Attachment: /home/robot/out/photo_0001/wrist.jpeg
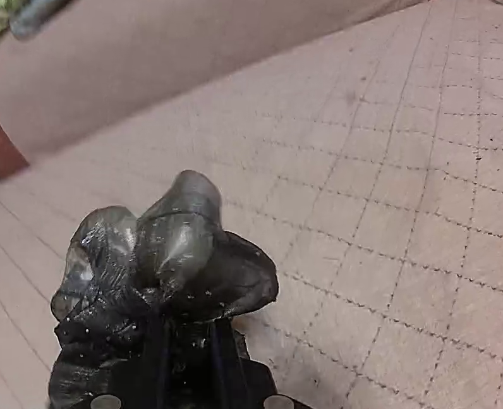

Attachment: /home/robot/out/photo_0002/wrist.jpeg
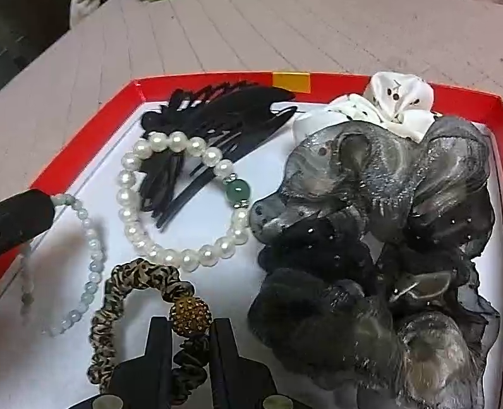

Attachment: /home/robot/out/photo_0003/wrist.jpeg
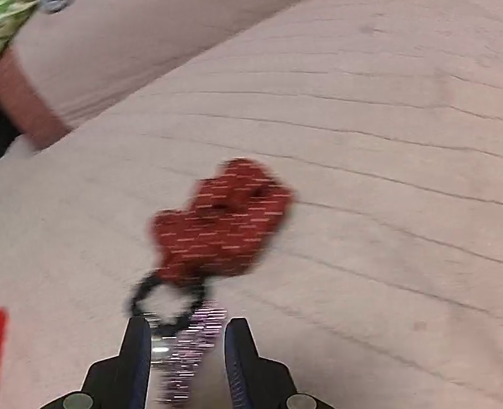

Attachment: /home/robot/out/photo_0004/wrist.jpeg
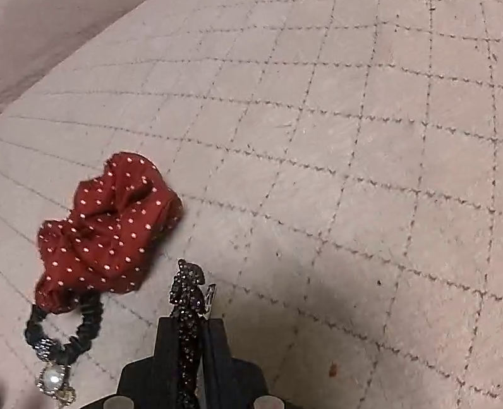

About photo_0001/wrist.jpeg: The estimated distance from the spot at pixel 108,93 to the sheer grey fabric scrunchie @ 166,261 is 16 inches.
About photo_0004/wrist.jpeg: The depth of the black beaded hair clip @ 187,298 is 5 inches.
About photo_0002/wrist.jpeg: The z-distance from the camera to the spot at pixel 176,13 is 19 inches.
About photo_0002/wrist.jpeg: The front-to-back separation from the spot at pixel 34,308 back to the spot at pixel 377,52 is 5 inches.
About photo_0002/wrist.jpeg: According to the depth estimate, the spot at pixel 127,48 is 17 inches from the camera.
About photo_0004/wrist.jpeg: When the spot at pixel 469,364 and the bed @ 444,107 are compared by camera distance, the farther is the bed @ 444,107.
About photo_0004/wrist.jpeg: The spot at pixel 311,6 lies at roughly 10 inches from the camera.
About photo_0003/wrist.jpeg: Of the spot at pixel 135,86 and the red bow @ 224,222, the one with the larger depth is the spot at pixel 135,86.
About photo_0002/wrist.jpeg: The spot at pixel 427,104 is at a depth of 8 inches.
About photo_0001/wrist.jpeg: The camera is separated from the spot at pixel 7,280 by 12 inches.
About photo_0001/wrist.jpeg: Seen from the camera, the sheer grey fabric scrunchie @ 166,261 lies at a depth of 5 inches.
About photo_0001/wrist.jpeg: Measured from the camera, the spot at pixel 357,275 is 8 inches away.
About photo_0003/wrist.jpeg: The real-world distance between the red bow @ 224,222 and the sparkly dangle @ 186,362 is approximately 3 inches.
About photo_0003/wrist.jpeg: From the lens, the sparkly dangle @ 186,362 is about 8 inches away.
